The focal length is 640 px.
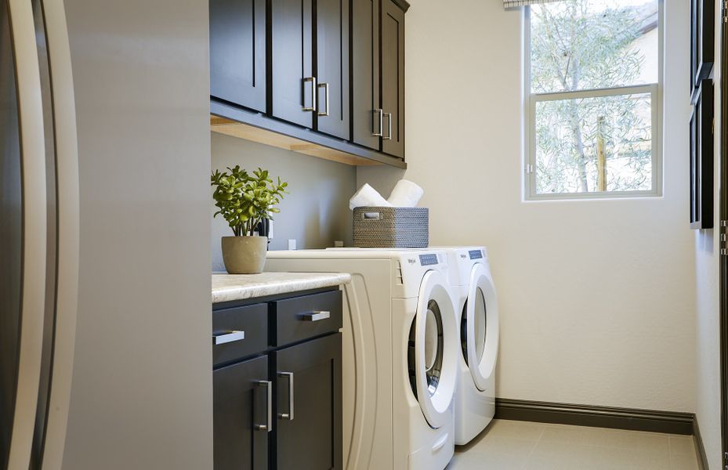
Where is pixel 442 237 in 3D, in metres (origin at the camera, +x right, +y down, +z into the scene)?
(0.48, 0.02, 3.91)

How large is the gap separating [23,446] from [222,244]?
63.0 inches

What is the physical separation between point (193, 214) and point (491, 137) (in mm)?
2894

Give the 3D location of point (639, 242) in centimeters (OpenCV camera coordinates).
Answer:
(150, 4, 350)

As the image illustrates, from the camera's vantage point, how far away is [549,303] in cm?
367

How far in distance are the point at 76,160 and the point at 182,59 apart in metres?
0.37

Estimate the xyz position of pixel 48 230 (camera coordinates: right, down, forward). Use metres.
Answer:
(-0.39, -0.01, 0.80)

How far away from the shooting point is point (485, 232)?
3.80 meters

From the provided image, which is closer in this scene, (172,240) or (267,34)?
(172,240)

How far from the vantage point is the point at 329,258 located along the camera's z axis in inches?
100

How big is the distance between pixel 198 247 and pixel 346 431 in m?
1.52

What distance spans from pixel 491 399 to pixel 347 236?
1.28 metres

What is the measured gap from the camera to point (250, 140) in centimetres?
293

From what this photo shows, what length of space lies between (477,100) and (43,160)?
3306 millimetres

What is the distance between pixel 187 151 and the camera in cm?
113

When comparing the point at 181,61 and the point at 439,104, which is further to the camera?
the point at 439,104

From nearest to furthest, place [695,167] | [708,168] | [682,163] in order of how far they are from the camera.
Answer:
1. [708,168]
2. [695,167]
3. [682,163]

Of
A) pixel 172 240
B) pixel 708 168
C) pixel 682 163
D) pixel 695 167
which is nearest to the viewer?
pixel 172 240

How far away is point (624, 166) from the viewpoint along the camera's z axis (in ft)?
11.9

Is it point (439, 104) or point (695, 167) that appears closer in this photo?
point (695, 167)

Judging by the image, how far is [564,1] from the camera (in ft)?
12.2

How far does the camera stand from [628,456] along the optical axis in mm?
3092

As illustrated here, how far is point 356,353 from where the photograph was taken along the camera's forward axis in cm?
247
